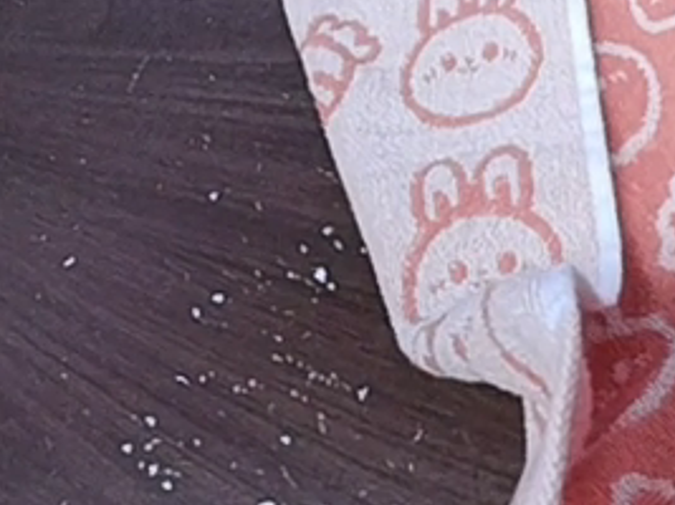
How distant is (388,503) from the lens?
23.6 centimetres

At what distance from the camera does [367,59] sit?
29.6 centimetres

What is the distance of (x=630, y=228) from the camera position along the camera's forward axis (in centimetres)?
22.5

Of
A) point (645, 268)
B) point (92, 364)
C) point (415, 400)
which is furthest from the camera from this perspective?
point (92, 364)

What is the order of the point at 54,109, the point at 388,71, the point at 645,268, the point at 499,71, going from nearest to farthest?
the point at 645,268 → the point at 499,71 → the point at 388,71 → the point at 54,109

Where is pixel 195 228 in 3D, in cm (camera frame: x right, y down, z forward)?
(-5.2, -0.9, 31.3)

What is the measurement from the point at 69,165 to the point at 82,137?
0.54 inches

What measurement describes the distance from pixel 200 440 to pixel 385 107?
125 mm

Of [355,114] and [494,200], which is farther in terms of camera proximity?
[355,114]

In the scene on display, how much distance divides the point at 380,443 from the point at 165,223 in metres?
0.127

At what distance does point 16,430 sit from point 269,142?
14.8 centimetres

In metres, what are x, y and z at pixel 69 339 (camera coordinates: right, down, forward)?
(-0.104, 0.033, 0.322)

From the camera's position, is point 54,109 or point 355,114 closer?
point 355,114

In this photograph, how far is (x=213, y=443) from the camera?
0.272 m

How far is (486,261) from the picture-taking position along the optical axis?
24.3 cm

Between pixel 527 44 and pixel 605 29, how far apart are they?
1.04 inches

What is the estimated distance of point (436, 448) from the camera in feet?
0.773

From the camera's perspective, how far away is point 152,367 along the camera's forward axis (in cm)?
29.6

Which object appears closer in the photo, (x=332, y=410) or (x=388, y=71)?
(x=332, y=410)

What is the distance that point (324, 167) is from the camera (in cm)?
29.6

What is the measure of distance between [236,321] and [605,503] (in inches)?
5.51

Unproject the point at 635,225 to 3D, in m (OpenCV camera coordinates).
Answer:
(0.081, -0.007, 0.224)

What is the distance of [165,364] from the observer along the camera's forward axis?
294mm
